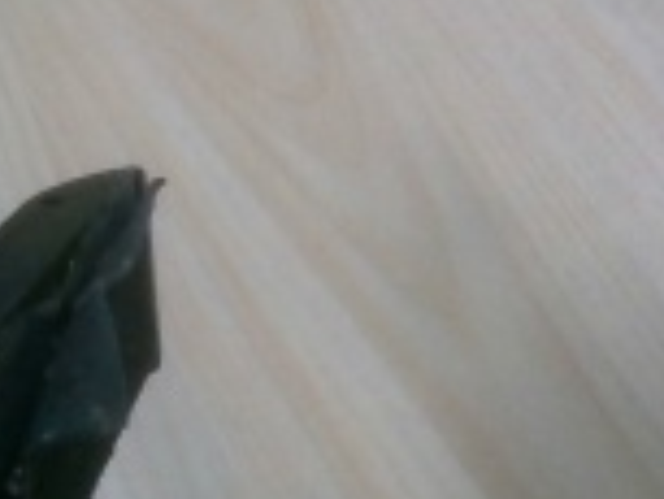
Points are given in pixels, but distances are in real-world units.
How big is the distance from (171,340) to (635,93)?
8.6 cm

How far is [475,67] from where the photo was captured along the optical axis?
0.159 m

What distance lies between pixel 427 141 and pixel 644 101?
0.036 meters

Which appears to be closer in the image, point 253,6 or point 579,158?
point 579,158

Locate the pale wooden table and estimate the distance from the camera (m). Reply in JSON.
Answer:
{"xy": [358, 71], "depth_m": 0.165}

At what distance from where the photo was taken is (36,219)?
87mm

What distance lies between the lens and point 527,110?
15.4 centimetres

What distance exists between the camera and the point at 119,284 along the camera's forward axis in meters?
0.087

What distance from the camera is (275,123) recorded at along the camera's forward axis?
0.547 feet

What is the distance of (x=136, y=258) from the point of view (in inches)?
3.54

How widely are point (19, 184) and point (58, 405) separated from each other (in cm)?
11.0

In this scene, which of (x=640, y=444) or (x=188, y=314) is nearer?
(x=640, y=444)

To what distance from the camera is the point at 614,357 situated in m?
0.139

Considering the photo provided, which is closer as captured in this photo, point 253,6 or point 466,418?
point 466,418

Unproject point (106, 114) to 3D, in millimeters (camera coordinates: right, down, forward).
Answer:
(-41, -25, 177)

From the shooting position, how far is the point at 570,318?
0.468 ft

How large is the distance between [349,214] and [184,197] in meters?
0.030

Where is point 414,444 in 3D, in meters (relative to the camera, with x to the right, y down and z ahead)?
(0.013, 0.029, 0.144)
